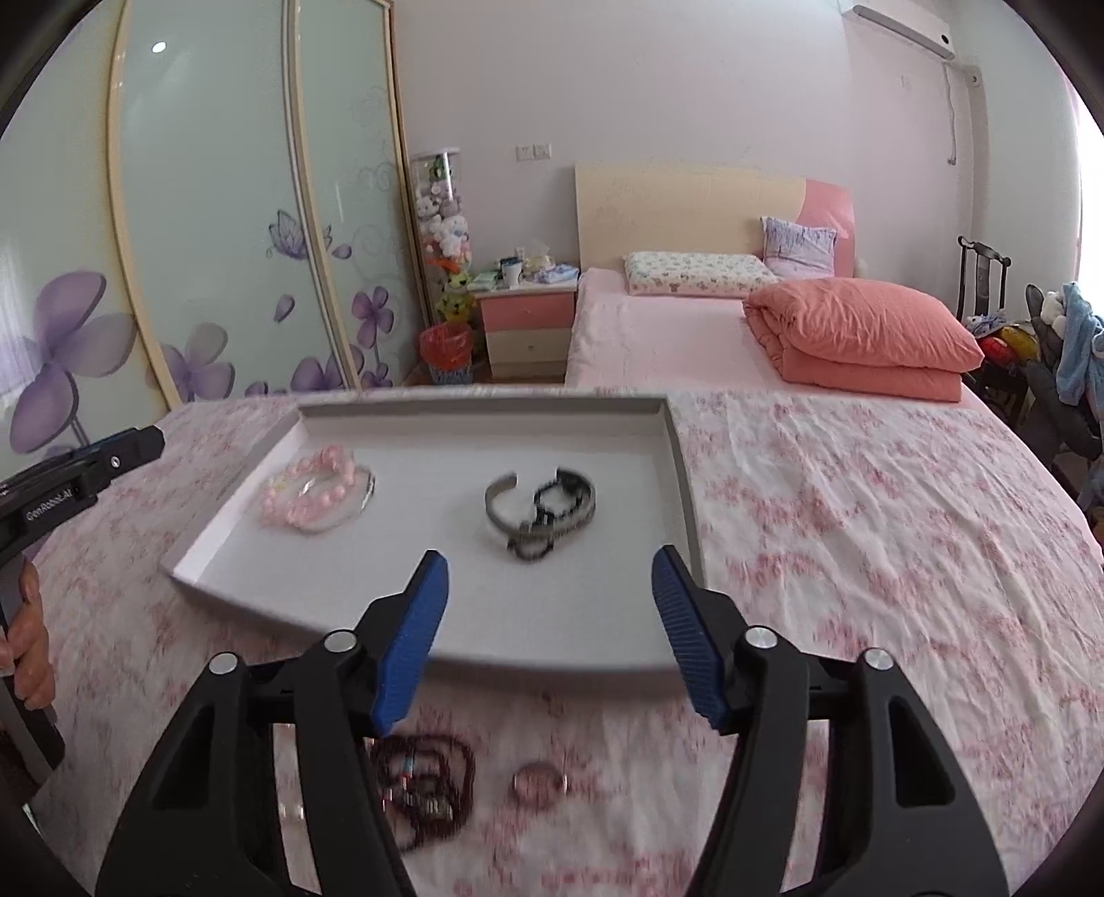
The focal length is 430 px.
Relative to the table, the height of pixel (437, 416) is two centimetres.
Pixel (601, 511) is zero centimetres above the table.
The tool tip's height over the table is eight centimetres.
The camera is eighteen centimetres above the table.
